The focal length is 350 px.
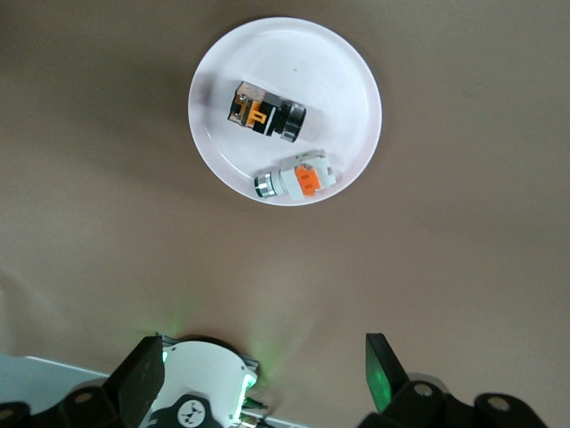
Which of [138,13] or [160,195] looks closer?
[138,13]

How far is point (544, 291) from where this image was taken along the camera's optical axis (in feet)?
1.436

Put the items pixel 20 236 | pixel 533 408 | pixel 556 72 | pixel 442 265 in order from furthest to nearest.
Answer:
pixel 533 408
pixel 20 236
pixel 442 265
pixel 556 72

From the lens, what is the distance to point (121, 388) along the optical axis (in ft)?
0.372

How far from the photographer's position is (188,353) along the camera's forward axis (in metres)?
0.564

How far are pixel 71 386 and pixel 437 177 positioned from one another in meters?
0.791

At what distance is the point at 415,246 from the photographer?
1.376 feet

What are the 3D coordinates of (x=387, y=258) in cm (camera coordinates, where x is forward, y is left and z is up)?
(43.5, -12.7, -5.4)

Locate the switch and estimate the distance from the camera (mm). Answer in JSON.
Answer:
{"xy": [264, 111], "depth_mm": 304}

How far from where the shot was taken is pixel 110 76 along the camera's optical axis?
33.6 centimetres

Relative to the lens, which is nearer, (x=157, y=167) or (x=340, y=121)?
(x=340, y=121)

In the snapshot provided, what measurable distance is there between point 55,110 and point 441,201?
16.86 inches

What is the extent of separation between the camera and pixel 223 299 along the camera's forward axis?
1.686 feet

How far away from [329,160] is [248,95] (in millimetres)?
107

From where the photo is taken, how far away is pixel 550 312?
45.9 cm

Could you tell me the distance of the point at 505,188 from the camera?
36.2 centimetres

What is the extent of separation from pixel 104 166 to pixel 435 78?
363 millimetres

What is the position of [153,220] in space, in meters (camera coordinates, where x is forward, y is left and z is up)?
(0.440, 0.170, -0.007)
